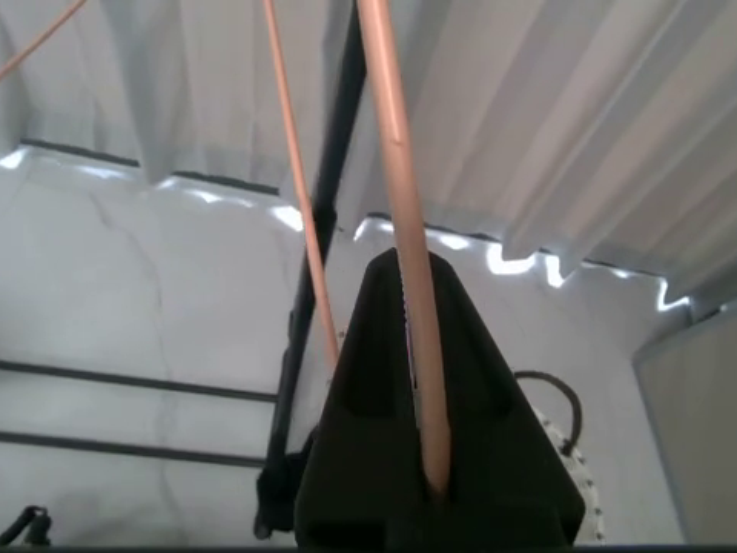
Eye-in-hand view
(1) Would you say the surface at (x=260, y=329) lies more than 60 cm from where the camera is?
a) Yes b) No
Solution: a)
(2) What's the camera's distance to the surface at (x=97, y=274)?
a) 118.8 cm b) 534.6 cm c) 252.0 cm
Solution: a)
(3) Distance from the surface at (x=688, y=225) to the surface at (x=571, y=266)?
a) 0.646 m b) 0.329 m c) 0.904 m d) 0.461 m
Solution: b)
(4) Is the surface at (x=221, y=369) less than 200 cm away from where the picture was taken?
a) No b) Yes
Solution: b)
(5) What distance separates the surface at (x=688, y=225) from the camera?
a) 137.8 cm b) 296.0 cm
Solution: a)
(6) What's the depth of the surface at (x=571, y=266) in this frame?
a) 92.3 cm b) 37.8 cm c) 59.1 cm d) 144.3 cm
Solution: d)
